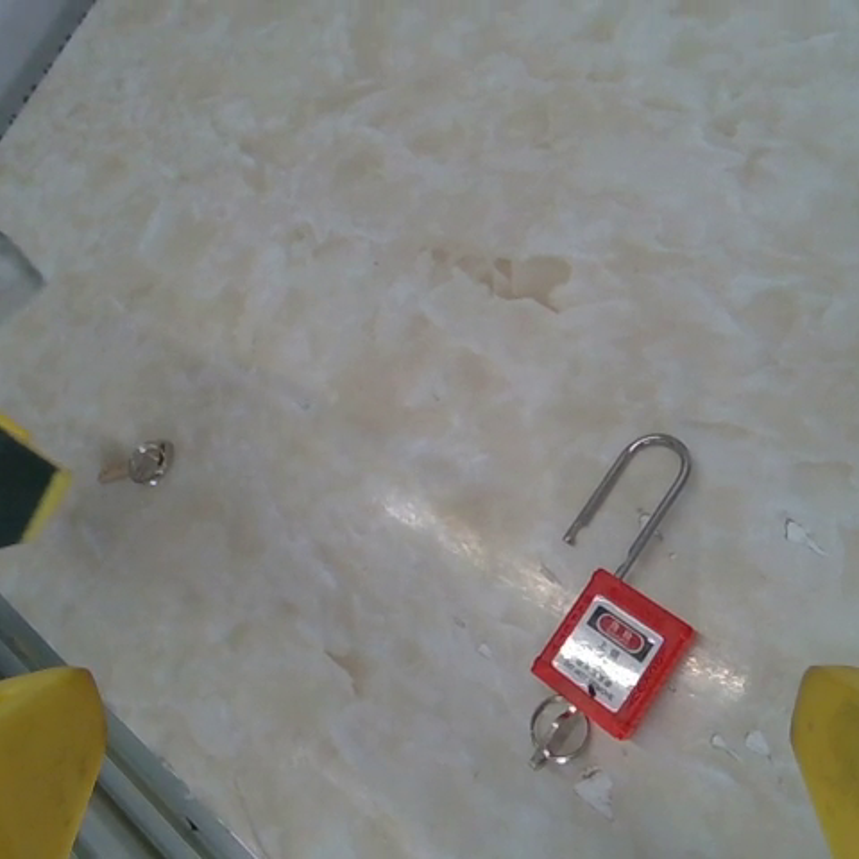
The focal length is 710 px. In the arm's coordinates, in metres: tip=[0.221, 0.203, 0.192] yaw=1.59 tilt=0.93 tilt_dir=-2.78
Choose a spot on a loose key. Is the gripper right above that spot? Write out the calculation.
Loose key: pixel (145, 462)
Spot straight below the gripper: (645, 723)
Error right in the picture ≈ -0.253 m
Error up in the picture ≈ 0.135 m
Picture right, in the arm's axes = (cos(yaw), sin(yaw)) = (cos(1.59), sin(1.59)) = (-0.019, 1.000)
Picture up, in the arm's axes = (-sin(yaw), cos(yaw)) = (-1.000, -0.019)
Move = error right × picture right + error up × picture up = -0.253 × (-0.019, 1.000) + 0.135 × (-1.000, -0.019) = (-0.130, -0.256) m
Target = tip + move = (0.221, 0.203) + (-0.130, -0.256) = (0.091, -0.053) m
Length of the move = √((-0.130)² + (-0.256)²) = 0.287 m
Lined up (within 0.02 m)? 0.287 ≥ 0.02, so no
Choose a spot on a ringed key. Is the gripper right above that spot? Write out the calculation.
Ringed key: pixel (557, 736)
Spot straight below the gripper: (645, 723)
Error right in the picture ≈ -0.034 m
Error up in the picture ≈ -0.004 m
Picture right, in the arm's axes = (cos(yaw), sin(yaw)) = (cos(1.59), sin(1.59)) = (-0.019, 1.000)
Picture up, in the arm's axes = (-sin(yaw), cos(yaw)) = (-1.000, -0.019)
Move = error right × picture right + error up × picture up = -0.034 × (-0.019, 1.000) + (-0.004) × (-1.000, -0.019) = (0.005, -0.034) m
Target = tip + move = (0.221, 0.203) + (0.005, -0.034) = (0.226, 0.169) m
Length of the move = √(0.005² + (-0.034)²) = 0.034 m
Lined up (within 0.02 m)? 0.034 ≥ 0.02, so no
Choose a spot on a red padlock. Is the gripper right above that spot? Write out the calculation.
Red padlock: pixel (614, 654)
Spot straight below the gripper: (645, 723)
Error right in the picture ≈ -0.007 m
Error up in the picture ≈ 0.022 m
Picture right, in the arm's axes = (cos(yaw), sin(yaw)) = (cos(1.59), sin(1.59)) = (-0.019, 1.000)
Picture up, in the arm's axes = (-sin(yaw), cos(yaw)) = (-1.000, -0.019)
Move = error right × picture right + error up × picture up = -0.007 × (-0.019, 1.000) + 0.022 × (-1.000, -0.019) = (-0.022, -0.007) m
Target = tip + move = (0.221, 0.203) + (-0.022, -0.007) = (0.199, 0.196) m
Length of the move = √((-0.022)² + (-0.007)²) = 0.023 m
Lined up (within 0.02 m)? 0.023 ≥ 0.02, so no
